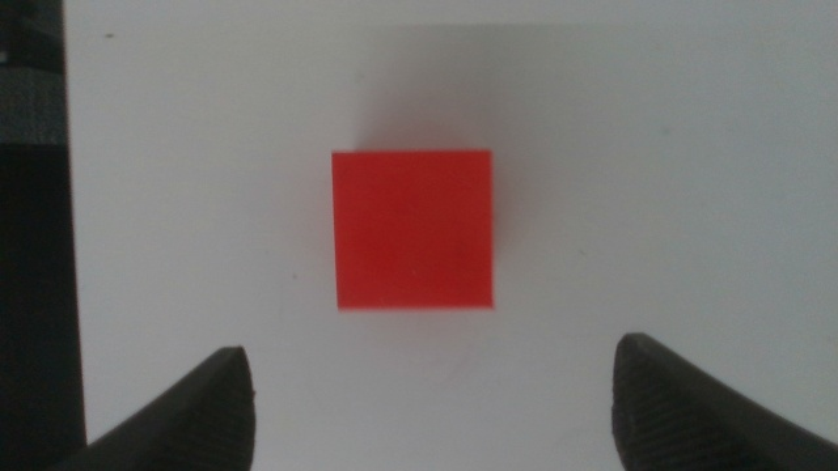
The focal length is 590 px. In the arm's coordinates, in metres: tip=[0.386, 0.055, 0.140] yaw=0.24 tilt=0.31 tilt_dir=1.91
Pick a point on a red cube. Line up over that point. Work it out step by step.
Red cube: at (414, 229)
Spot straight below the gripper: (443, 317)
Error right in the picture ≈ -0.008 m
Error up in the picture ≈ 0.028 m
Picture right, in the arm's axes = (cos(yaw), sin(yaw)) = (cos(0.24), sin(0.24)) = (0.971, 0.238)
Picture up, in the arm's axes = (-sin(yaw), cos(yaw)) = (-0.238, 0.971)
Move = error right * picture right + error up * picture up = -0.008 * (0.971, 0.238) + 0.028 * (-0.238, 0.971) = (-0.014, 0.025) m
New position = tip + move = (0.386, 0.055) + (-0.014, 0.025) = (0.372, 0.080) m
Length of the move = sqrt((-0.014)^2 + 0.025^2) = 0.029 m
Lined up to begin with (within 0.02 m)? 0.029 >= 0.02, so no
